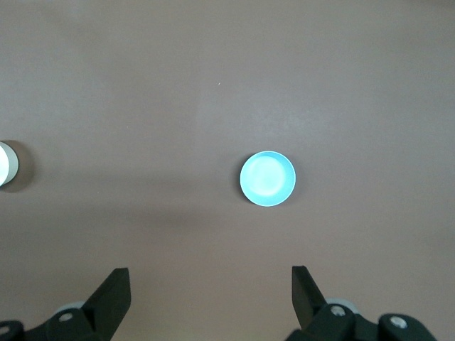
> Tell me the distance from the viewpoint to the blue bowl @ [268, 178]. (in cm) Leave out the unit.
63.0
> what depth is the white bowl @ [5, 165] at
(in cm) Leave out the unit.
58.0
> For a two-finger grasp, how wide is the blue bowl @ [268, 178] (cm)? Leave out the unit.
12.5
